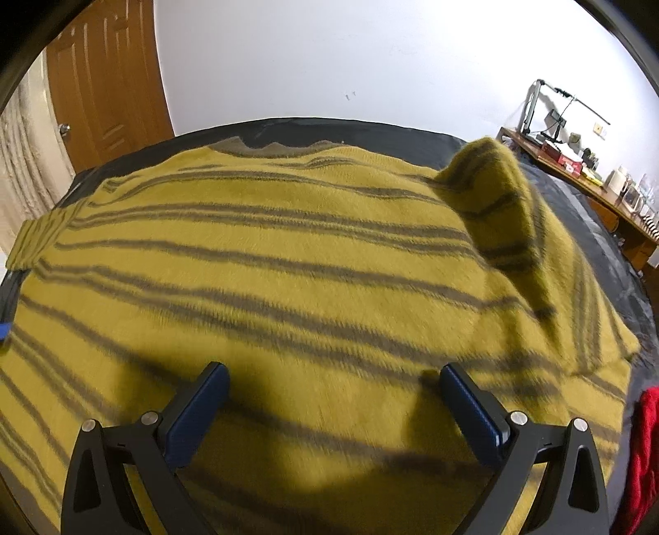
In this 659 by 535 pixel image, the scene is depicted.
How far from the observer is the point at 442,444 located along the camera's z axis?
100 mm

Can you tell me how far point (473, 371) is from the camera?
120 millimetres

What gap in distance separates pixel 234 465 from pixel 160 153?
541 mm

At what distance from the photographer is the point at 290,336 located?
0.451 feet

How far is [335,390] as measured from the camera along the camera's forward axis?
0.394 feet

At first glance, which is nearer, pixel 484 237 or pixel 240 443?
pixel 240 443

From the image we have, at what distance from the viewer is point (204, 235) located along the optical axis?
19.3cm

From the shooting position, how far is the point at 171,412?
71 millimetres

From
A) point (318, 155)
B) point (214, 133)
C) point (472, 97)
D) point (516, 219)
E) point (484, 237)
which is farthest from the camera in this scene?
point (472, 97)

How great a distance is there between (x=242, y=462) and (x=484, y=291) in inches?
6.85

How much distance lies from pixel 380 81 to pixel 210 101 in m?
1.116

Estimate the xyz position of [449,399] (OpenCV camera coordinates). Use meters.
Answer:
(0.053, 0.051, 0.103)

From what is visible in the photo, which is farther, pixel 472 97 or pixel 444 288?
pixel 472 97

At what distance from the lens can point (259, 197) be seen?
216mm

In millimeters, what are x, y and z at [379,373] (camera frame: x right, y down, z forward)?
(22, 43, 125)

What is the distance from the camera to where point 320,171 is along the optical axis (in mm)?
243

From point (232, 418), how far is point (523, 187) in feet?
0.801
